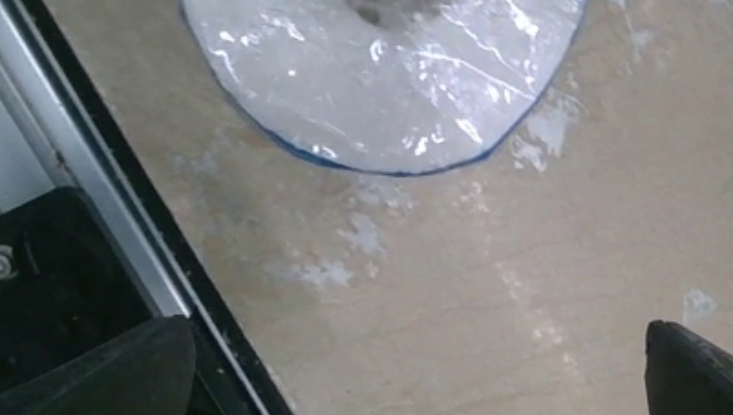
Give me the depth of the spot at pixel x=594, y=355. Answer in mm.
I'd estimate 347 mm.
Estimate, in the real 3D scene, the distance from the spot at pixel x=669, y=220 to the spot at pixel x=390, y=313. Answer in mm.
About 129 mm apart.
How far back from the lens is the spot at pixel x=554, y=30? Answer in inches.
It's about 8.3 in away.
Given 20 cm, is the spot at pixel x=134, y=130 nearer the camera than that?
No
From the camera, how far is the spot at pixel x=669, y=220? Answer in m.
That's 0.335 m.
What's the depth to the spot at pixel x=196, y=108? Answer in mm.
About 310 mm from the camera.
